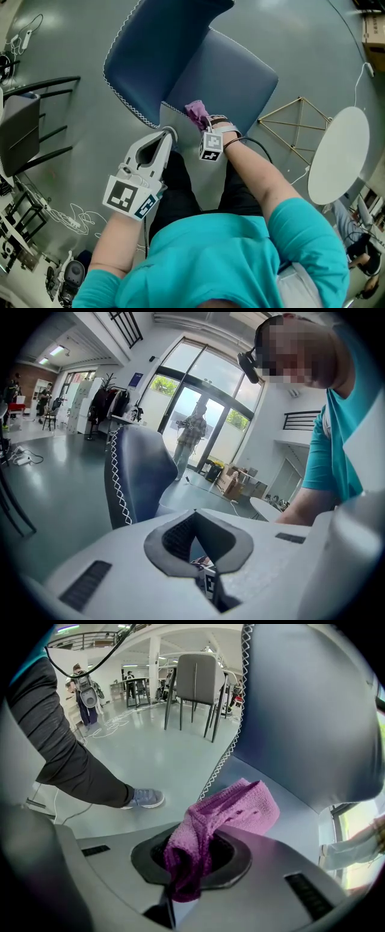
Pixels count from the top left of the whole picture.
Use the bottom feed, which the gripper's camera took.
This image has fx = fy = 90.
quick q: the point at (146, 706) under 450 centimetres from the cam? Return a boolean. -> True
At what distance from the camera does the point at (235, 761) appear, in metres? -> Roughly 0.189 metres
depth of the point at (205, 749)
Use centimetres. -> Roughly 93.3 centimetres
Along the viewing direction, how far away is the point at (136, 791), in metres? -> Roughly 0.464 metres
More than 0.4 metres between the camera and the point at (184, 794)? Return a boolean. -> True
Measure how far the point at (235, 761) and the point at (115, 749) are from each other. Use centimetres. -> Roughly 118.5 centimetres
